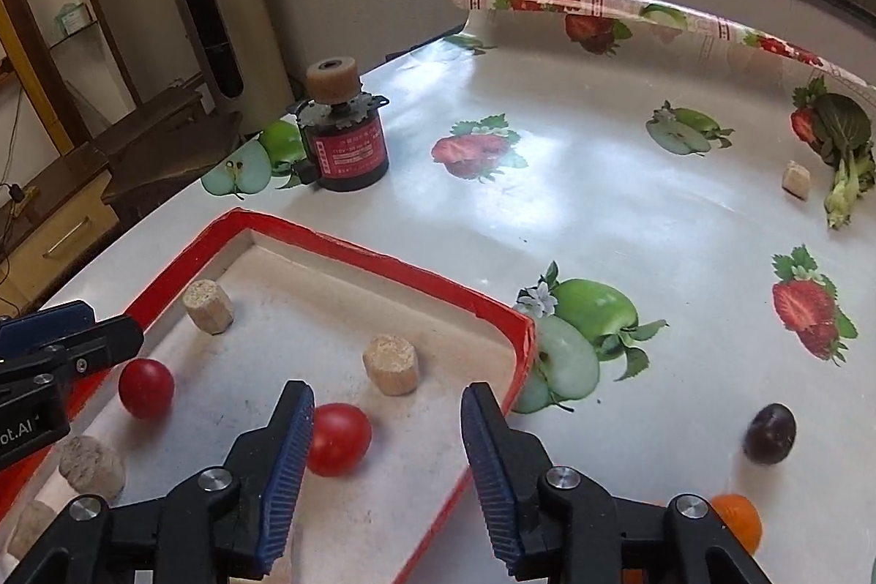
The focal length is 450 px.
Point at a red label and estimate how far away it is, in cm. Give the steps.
Position in the image: (358, 151)
Edge pixels: (318, 162), (383, 140)
Apparent size = √((383 - 318)² + (162 - 140)²) = 69 px
Physical size ≈ 4.8 cm
Depth = focal length × physical size / apparent size = 450 × 4.8 / 69 = 31.3 cm
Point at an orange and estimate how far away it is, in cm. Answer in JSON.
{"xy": [736, 511], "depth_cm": 11.1}
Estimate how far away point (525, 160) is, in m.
0.311
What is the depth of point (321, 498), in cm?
17.9
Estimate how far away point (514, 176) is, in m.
0.300
